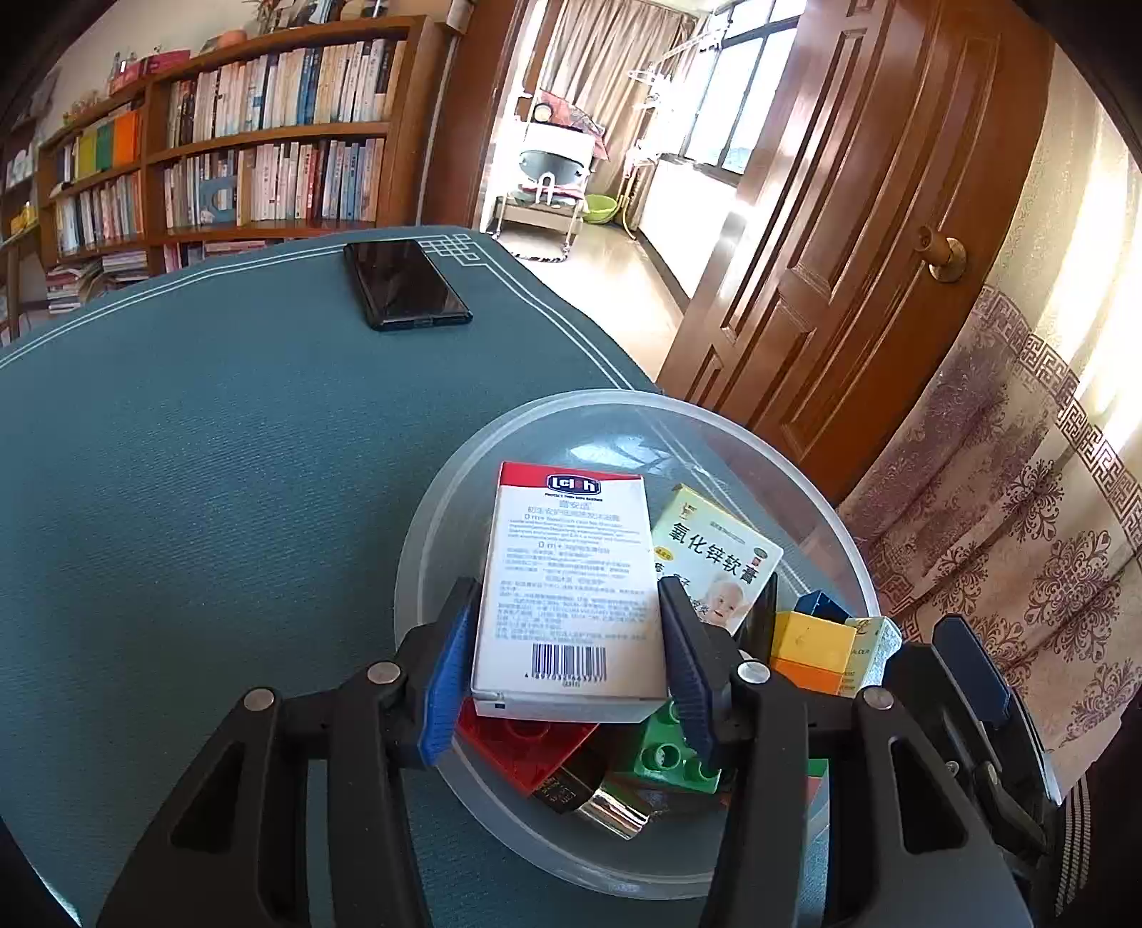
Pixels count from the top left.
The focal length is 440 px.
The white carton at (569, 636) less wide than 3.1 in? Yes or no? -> Yes
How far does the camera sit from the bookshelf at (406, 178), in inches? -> Approx. 31.1 in
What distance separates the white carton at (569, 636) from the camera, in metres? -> Approx. 0.100 m
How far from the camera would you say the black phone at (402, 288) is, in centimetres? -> Approx. 30.3 cm
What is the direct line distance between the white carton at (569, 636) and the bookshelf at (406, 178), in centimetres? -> Approx. 106.3 cm
